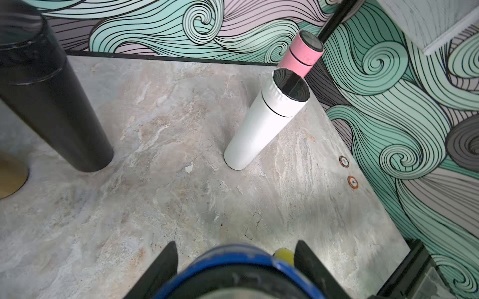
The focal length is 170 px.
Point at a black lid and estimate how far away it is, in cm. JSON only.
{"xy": [290, 82], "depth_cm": 23.4}
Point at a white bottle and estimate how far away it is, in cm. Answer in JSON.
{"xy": [283, 96], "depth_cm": 21.9}
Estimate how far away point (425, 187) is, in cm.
51.5
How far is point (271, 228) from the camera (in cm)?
37.3
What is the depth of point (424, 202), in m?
0.523
